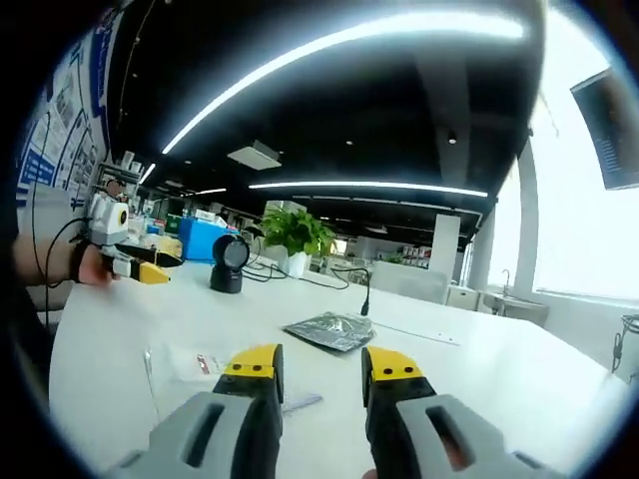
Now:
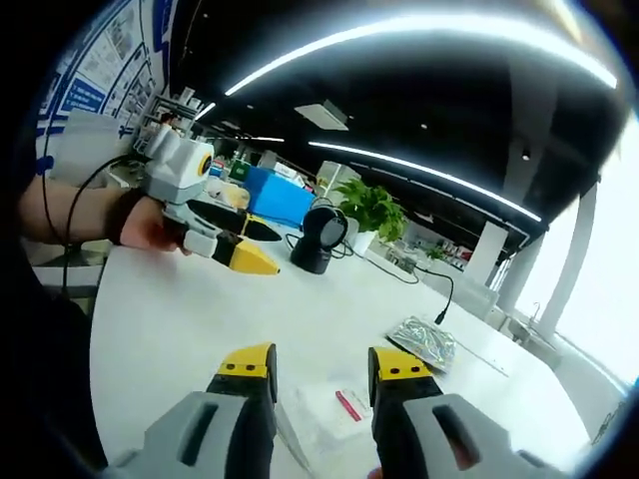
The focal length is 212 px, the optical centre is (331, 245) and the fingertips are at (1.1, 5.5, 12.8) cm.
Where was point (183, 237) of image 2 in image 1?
[112, 265]
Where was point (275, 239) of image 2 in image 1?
[179, 264]
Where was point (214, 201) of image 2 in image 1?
[136, 244]
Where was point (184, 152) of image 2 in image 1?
[108, 208]
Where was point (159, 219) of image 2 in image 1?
[99, 258]
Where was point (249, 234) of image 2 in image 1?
[158, 263]
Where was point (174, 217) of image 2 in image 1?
[106, 253]
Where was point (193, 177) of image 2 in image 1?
[115, 225]
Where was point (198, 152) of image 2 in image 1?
[116, 207]
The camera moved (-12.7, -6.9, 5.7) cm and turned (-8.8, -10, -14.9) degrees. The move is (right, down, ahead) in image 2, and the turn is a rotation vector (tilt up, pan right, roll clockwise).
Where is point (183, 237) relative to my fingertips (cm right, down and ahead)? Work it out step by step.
Same point in image 1: (112, 265)
Lens distortion: too large to triangulate
Depth ≈ 16.1 cm
Right of the camera ≈ -13.7 cm
Down from the camera ≈ -0.8 cm
From the fingertips = (right, down, depth) − fingertips = (-13.7, -0.8, 16.1) − (1.1, 5.5, 12.8) = (-14.8, -6.3, 3.3) cm
Would closing now pinch that exact spot? no
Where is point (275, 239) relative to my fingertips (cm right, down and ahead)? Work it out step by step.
Same point in image 1: (179, 264)
Lens distortion: too large to triangulate
Depth ≈ 27.7 cm
Right of the camera ≈ -7.6 cm
Down from the camera ≈ -0.9 cm
From the fingertips = (right, down, depth) − fingertips = (-7.6, -0.9, 27.7) − (1.1, 5.5, 12.8) = (-8.7, -6.4, 14.9) cm
Would closing now pinch that exact spot? no
